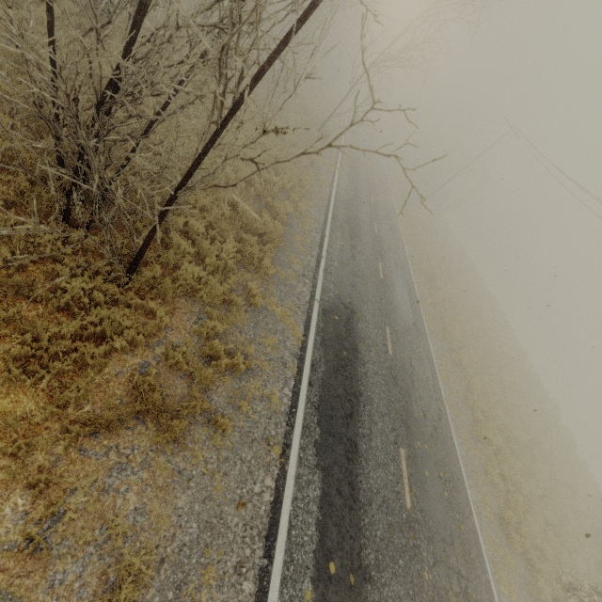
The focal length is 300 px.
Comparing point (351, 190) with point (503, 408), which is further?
point (351, 190)

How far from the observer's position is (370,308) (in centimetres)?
1226

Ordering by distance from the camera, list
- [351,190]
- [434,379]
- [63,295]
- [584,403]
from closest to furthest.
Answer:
[63,295]
[434,379]
[351,190]
[584,403]

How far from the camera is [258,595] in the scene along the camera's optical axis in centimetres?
460

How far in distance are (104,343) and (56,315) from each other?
807mm

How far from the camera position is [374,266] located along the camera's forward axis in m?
15.3

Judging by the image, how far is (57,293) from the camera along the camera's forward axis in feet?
16.5

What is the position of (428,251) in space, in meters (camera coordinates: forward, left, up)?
(26.86, -11.37, 4.41)

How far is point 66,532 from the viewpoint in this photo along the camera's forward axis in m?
3.71

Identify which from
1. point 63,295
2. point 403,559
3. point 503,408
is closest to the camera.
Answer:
point 63,295

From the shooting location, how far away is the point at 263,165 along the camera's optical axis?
3225mm

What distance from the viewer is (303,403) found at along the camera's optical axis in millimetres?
7207

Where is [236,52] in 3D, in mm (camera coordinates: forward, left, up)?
(3811, 816, 3150)

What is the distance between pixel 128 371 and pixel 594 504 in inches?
1055

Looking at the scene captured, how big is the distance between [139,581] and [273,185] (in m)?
12.8

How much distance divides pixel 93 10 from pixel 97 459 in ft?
20.5

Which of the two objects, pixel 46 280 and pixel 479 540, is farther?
pixel 479 540

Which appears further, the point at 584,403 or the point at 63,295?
the point at 584,403

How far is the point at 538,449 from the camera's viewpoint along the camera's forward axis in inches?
651

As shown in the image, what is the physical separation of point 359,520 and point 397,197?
32503 millimetres

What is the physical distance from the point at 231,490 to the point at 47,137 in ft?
26.7

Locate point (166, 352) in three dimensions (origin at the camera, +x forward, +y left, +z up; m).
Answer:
(5.73, 2.57, -0.98)
